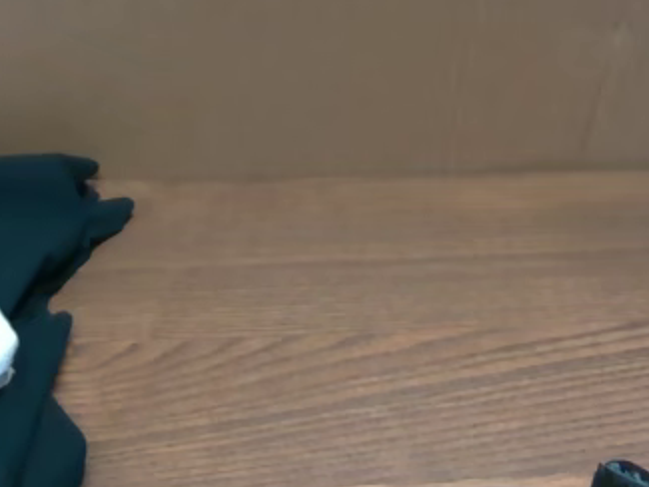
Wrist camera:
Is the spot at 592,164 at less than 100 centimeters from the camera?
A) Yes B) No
A

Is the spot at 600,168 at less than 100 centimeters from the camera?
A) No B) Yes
B

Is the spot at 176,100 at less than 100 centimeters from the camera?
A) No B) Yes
B

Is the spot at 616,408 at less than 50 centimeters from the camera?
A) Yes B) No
A

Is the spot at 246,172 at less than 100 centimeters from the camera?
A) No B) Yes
B

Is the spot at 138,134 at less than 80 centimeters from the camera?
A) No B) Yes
B

